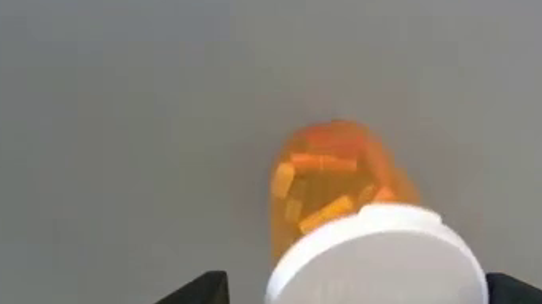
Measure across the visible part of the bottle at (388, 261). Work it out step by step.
Actual size ≈ 3.9 cm
Edge pixels: (274, 261), (476, 261)
Size in pixels = 476 − 274 = 202 px
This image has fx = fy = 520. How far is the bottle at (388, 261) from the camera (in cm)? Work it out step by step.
Depth = focal length × actual size / size in pixels = 520 × 3.9 / 202 = 10.0 cm
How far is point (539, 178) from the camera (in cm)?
16.5
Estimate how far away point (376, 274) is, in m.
0.100
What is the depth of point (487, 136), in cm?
15.6
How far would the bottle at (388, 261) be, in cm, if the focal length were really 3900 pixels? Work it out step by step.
Depth = focal length × actual size / size in pixels = 3900 × 3.9 / 202 = 75.3 cm
